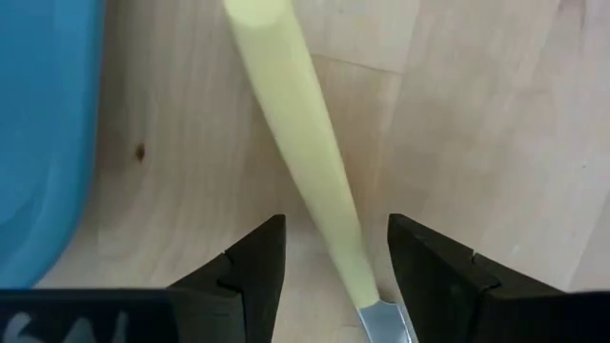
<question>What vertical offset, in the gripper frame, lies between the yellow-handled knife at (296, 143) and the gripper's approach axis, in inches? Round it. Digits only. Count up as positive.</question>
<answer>+1</answer>
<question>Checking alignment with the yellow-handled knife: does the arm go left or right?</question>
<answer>left</answer>
